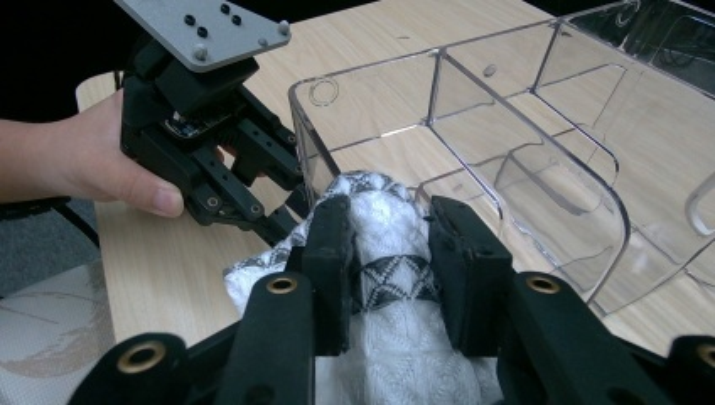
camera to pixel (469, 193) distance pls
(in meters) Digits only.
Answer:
0.311
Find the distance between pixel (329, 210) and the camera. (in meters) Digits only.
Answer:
0.094
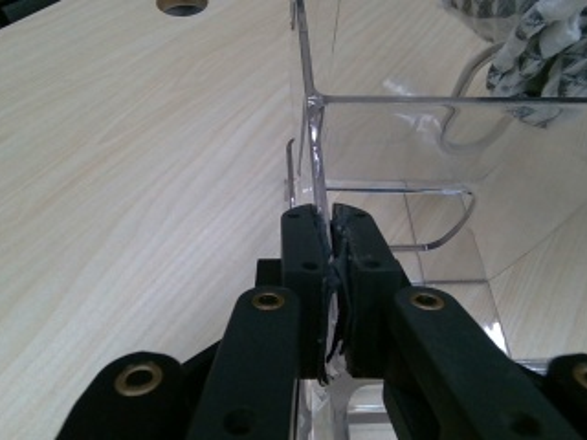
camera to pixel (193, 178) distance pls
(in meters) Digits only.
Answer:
0.275
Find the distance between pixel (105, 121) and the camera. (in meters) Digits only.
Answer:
0.297
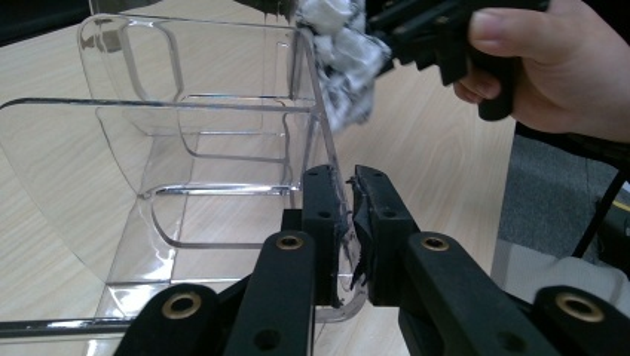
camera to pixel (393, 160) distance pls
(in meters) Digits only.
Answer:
0.326
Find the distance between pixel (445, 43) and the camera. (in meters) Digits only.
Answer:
0.189
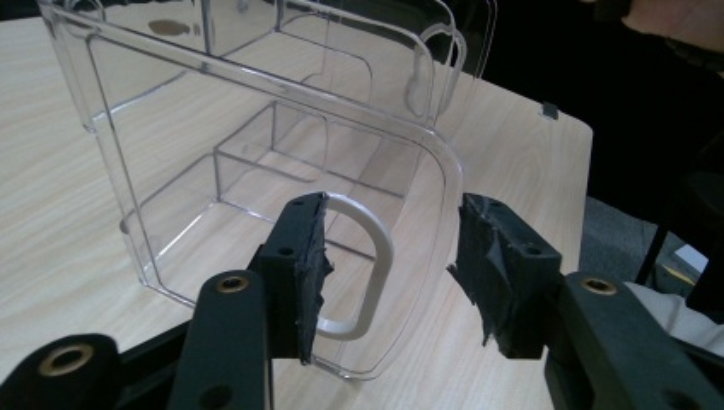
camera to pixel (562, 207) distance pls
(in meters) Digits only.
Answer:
0.345
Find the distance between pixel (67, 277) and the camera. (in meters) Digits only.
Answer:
0.198
